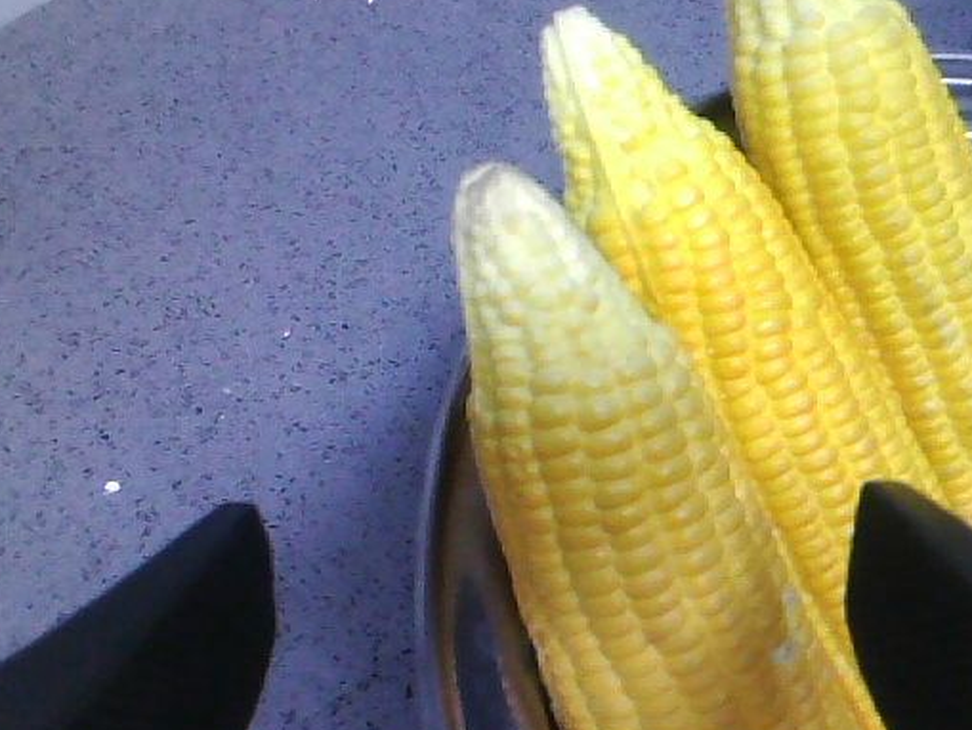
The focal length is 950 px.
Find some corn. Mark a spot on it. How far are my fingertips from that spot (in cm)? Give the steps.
Where the fingertips would meet: pixel (554, 555), depth ~ 12.0 cm
Corn: pixel (705, 692), depth ~ 15.0 cm
Ahead = object depth - fingertip depth = 15.0 - 12.0 = 3.0 cm
Right of the fingertips ~ 2.4 cm
Down from the fingertips ~ 2.9 cm
Total distance = sqrt(ahead**2 + right**2 + down**2) = sqrt(3.0**2 + 2.4**2 + 2.9**2) = 4.8 cm
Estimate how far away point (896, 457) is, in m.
0.183
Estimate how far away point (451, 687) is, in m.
0.154
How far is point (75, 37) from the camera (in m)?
0.406
